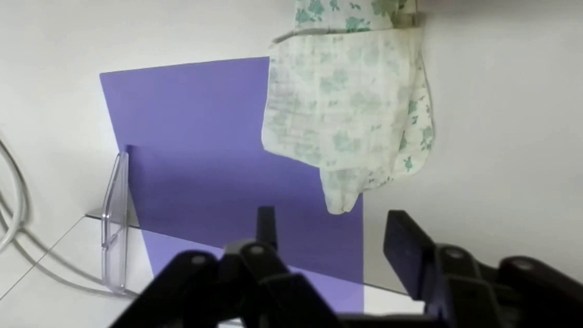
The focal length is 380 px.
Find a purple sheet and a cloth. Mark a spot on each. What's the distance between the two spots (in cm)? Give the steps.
Purple sheet: pixel (186, 108), depth: about 38.8 cm
Cloth: pixel (348, 121), depth: about 35.4 cm
Gap across the image: about 15.8 cm
Depth gap = 38.8 - 35.4 = 3.4 cm
Straight-line distance = sqrt(gap across the image^2 + depth gap^2) = sqrt(15.8^2 + 3.4^2) = 16.2 cm
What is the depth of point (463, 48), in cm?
34.1
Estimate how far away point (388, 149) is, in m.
0.362
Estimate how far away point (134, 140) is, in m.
0.408
